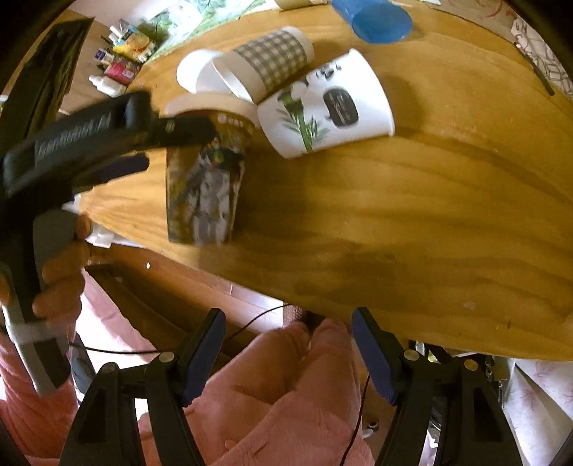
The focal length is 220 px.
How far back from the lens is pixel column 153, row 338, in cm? 101.6 cm
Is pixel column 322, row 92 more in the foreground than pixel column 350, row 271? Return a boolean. True
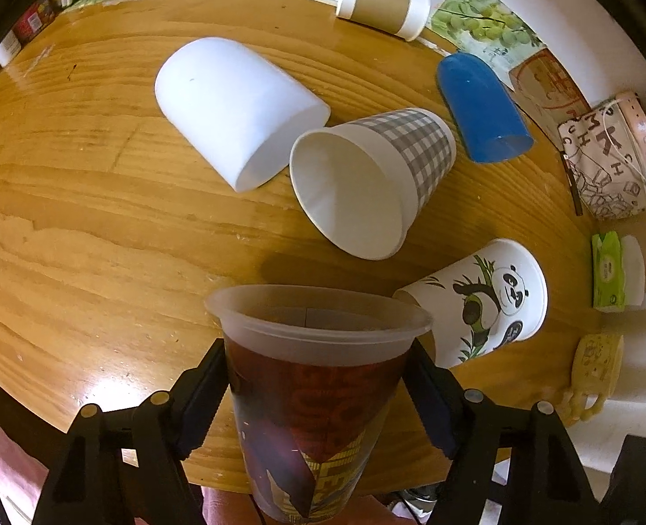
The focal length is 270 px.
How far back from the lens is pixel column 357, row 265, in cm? 16.2 cm
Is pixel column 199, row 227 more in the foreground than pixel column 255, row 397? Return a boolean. False
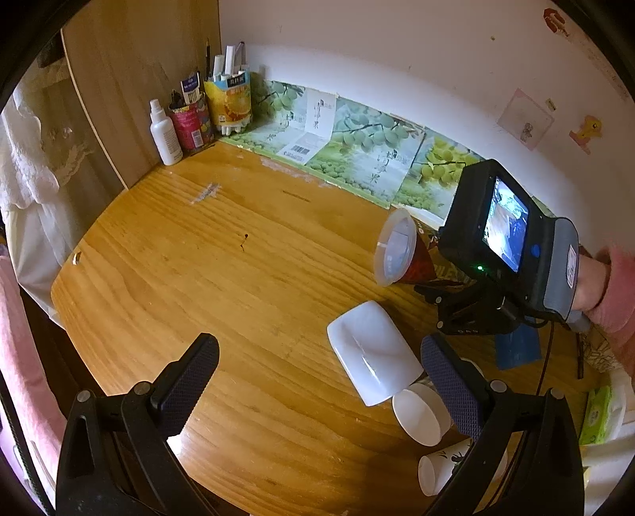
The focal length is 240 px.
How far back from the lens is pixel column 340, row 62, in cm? 27.6 cm
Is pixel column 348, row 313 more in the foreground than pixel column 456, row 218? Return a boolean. False
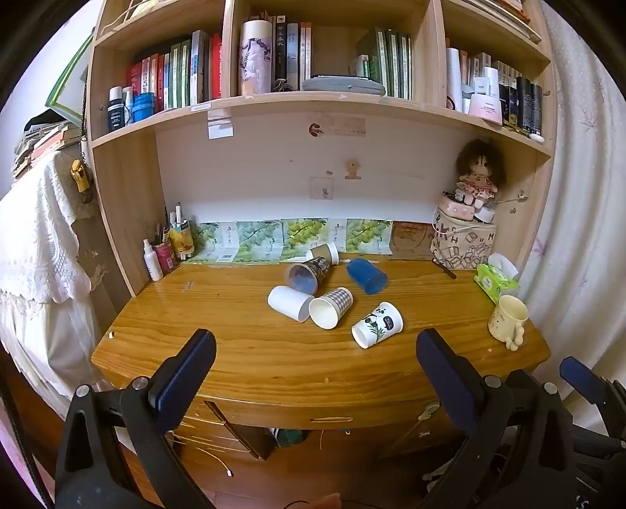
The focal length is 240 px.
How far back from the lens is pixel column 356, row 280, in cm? 60.5 cm
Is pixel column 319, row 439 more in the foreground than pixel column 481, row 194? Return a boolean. False
